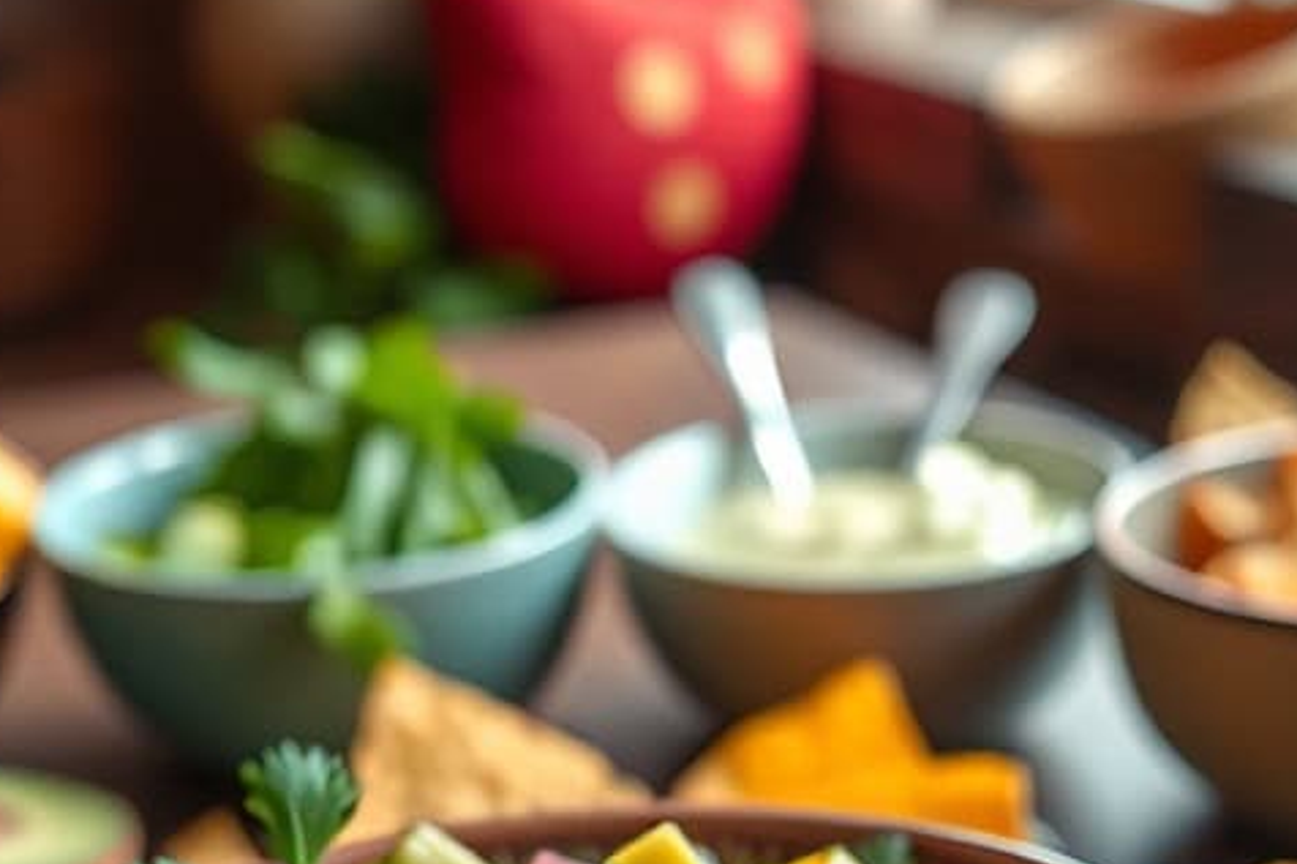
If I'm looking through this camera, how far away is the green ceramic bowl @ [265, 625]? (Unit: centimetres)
93.0 centimeters.
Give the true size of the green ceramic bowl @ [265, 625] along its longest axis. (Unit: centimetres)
11.5 centimeters.
